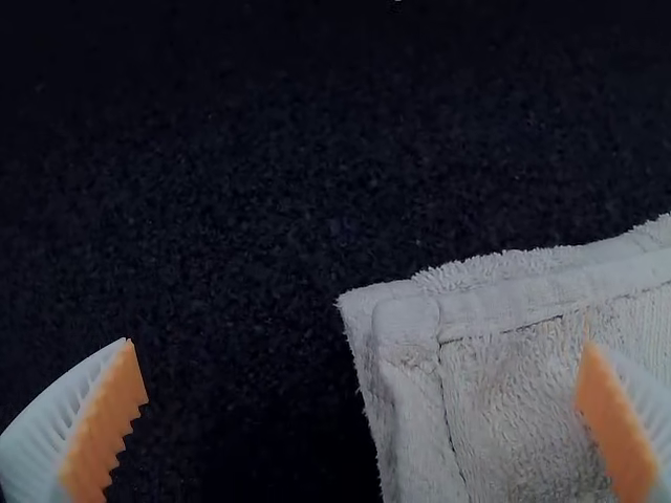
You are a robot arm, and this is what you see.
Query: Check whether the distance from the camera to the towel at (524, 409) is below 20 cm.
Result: Yes
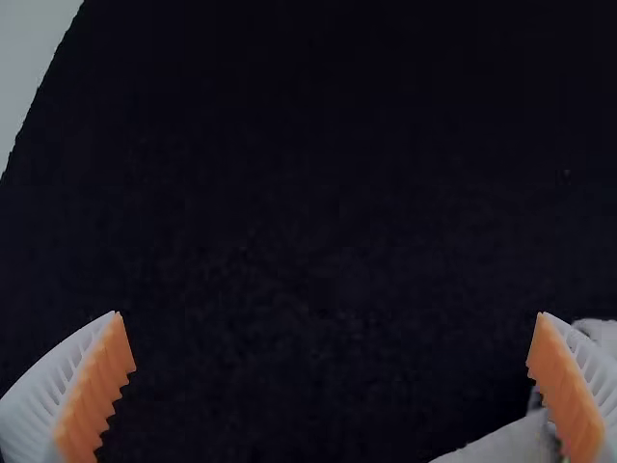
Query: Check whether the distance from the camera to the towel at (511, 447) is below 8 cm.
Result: No
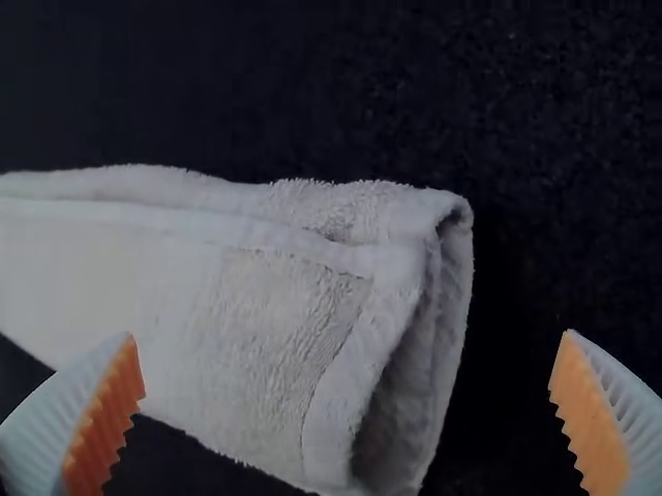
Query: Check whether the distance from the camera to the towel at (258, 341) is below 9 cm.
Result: No
